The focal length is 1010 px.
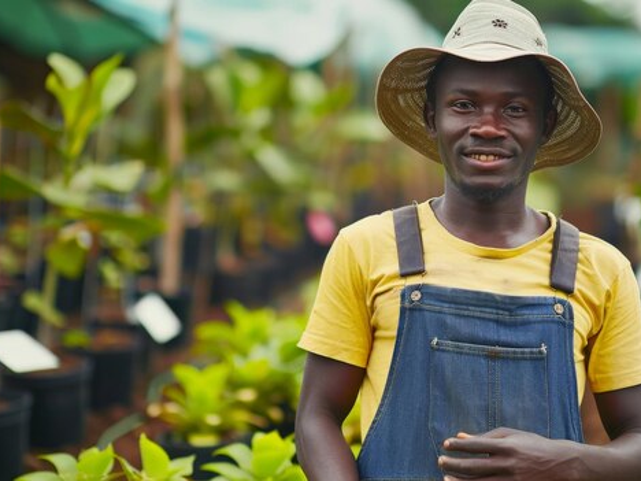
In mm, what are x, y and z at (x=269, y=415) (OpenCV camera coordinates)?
(-158, 541, 3110)

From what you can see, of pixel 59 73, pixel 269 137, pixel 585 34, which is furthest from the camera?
pixel 585 34

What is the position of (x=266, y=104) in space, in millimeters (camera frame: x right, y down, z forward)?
(-349, -877, 6521)

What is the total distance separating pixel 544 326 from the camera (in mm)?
1626

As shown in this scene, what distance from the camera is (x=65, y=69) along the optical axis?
366 cm

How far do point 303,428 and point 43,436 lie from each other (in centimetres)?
236

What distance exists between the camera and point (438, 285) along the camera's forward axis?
5.38ft

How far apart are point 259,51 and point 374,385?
6.10 m

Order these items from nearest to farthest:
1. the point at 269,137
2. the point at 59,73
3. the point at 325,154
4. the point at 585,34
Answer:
the point at 59,73
the point at 269,137
the point at 325,154
the point at 585,34

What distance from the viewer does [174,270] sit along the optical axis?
570 centimetres

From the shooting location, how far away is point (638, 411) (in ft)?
5.55

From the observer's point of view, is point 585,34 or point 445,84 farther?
point 585,34

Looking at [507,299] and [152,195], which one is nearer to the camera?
[507,299]

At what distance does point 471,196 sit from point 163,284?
165 inches

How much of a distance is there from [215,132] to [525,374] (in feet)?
12.6

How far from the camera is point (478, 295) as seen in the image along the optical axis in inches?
63.7

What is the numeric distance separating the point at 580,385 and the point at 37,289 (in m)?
4.41

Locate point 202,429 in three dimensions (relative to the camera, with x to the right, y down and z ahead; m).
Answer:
(-0.35, 0.55, 2.95)

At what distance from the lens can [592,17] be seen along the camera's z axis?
37.2 m

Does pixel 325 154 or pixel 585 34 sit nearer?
pixel 325 154

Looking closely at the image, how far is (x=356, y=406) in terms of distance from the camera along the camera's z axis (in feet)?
10.1

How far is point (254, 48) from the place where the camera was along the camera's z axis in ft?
24.6

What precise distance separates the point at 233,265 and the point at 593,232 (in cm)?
493
